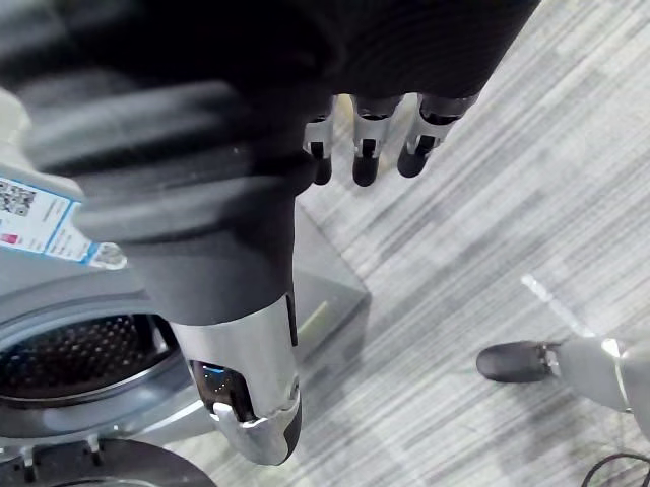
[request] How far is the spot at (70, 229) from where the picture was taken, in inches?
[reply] 10.8 in.
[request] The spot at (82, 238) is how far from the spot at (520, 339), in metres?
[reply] 0.677 m.
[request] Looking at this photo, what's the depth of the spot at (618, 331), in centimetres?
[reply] 50.1 cm.
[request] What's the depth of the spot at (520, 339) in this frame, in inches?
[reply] 22.3 in.
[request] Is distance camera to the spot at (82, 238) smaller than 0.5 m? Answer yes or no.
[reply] Yes.
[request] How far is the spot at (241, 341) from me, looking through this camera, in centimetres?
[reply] 8.1 cm.
